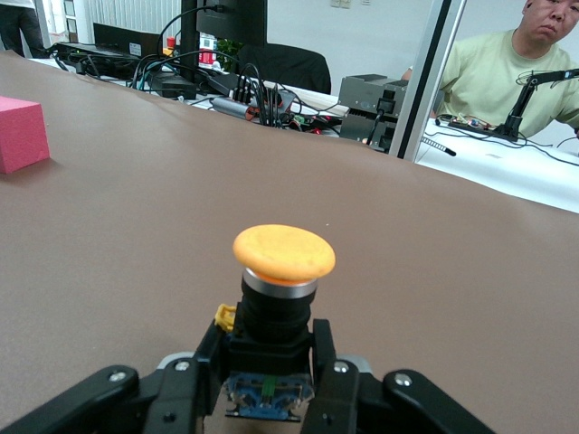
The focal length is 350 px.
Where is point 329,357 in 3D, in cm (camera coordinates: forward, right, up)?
(12.7, 1.4, -4.9)

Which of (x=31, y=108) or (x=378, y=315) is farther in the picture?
(x=31, y=108)

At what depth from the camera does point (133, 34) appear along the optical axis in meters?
1.01

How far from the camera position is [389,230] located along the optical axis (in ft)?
1.17

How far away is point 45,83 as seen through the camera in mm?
724

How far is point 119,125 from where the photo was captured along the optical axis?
541mm

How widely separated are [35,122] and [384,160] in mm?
443

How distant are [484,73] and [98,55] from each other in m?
1.38

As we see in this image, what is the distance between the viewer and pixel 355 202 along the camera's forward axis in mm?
406

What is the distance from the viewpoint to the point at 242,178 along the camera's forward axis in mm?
422

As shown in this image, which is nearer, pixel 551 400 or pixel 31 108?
pixel 551 400

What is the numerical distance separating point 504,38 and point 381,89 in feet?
3.65

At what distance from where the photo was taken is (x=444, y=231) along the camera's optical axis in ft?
1.22

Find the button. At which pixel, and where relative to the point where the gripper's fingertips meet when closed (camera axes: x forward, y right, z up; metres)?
(282,271), offset (-0.049, 0.007, 0.046)

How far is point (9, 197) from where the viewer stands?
0.30 meters

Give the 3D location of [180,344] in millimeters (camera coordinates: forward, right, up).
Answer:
(194, -62, -68)

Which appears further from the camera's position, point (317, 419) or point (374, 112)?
point (374, 112)

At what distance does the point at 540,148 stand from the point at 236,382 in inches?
44.49
